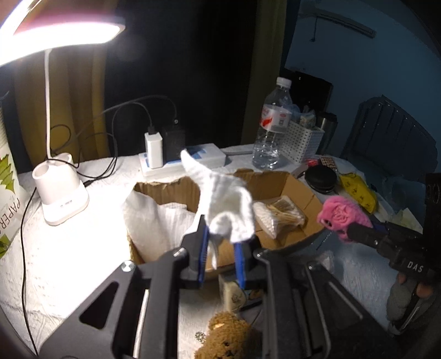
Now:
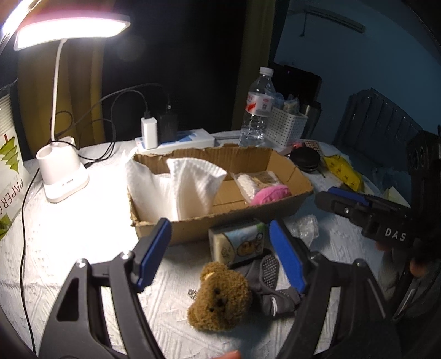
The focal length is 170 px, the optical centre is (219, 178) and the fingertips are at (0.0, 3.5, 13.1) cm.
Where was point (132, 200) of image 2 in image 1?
[132, 244]
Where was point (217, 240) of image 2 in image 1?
[228, 288]
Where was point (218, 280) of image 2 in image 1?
[228, 333]
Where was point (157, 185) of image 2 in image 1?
[163, 218]
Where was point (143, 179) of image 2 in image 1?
[144, 218]
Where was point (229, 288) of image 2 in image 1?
[239, 342]
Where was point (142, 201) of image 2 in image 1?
[143, 244]
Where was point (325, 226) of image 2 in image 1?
[339, 257]
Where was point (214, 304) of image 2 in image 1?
[222, 354]
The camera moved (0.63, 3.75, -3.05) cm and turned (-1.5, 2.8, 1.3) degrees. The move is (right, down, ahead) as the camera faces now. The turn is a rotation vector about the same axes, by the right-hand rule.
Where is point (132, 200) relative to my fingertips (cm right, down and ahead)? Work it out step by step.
In image 1: (132, 244)
Lens distortion: too large to triangulate
Estimated depth ≈ 16.9 cm
Right of the camera ≈ -9.6 cm
Down from the camera ≈ 2.5 cm
From the fingertips = (right, down, depth) - fingertips = (-9.6, 2.5, 16.9) - (0.0, 3.5, 13.1) = (-9.6, -1.0, 3.8) cm
Would the fingertips close on that exact spot? no
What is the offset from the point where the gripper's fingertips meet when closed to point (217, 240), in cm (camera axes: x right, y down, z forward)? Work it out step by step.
In image 1: (228, 288)
Lens distortion: too large to triangulate
Estimated depth ≈ 17.4 cm
Right of the camera ≈ -0.1 cm
Down from the camera ≈ 6.6 cm
From the fingertips = (right, down, depth) - fingertips = (-0.1, 6.6, 17.4) - (0.0, 3.5, 13.1) = (-0.1, 3.1, 4.3) cm
Would the fingertips close on that exact spot? no
